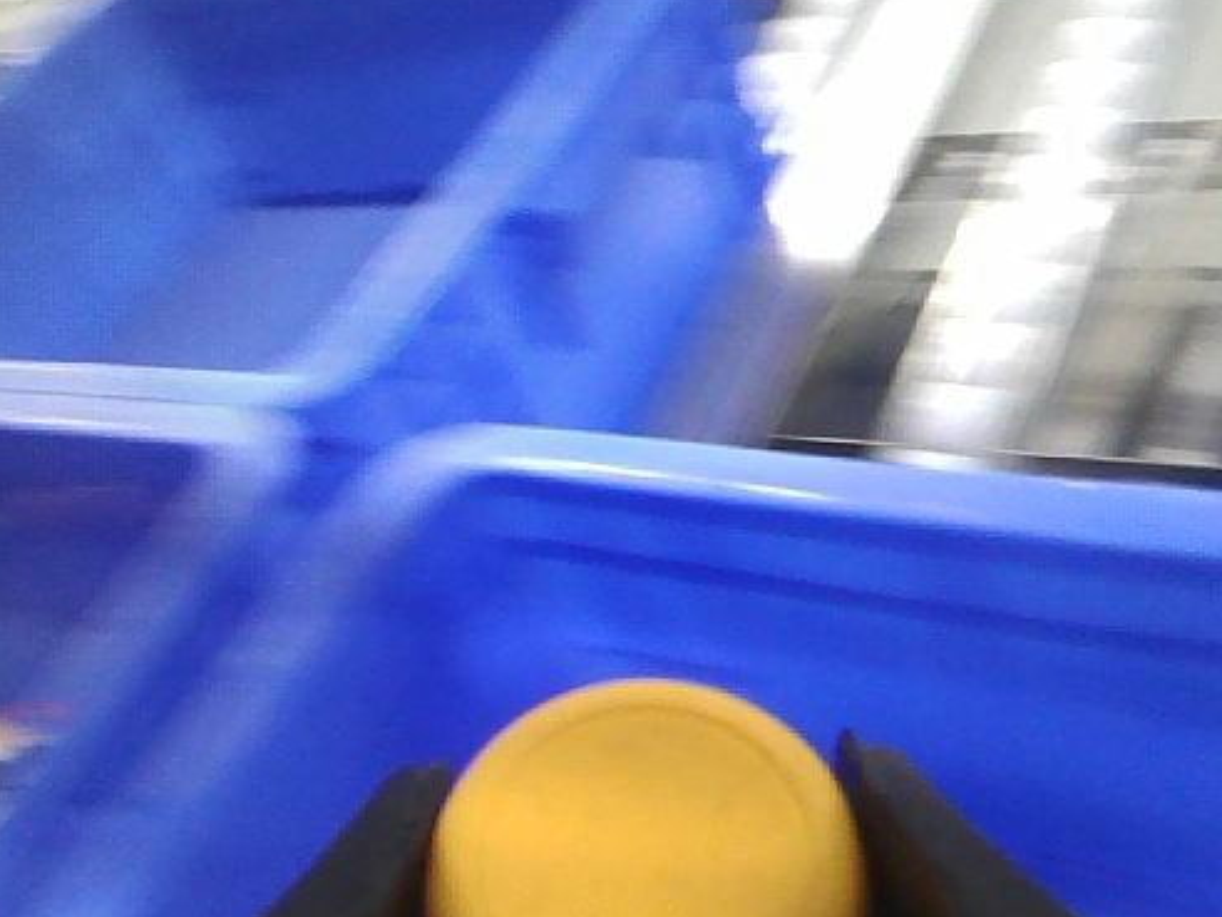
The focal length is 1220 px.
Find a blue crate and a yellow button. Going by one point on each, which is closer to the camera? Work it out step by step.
Blue crate: pixel (383, 192), depth: about 76.3 cm
Yellow button: pixel (647, 883), depth: about 9.8 cm
Comparison: 9.8 < 76.3
Closer: yellow button
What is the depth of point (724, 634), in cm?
31.9
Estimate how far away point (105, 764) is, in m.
0.305
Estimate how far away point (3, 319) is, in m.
0.706
